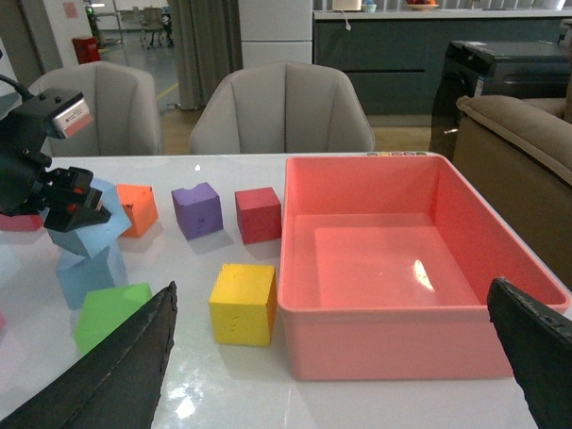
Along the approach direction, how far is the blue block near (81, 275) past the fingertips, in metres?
0.259
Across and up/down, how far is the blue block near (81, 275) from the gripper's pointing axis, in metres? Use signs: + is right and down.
-0.247, 0.217
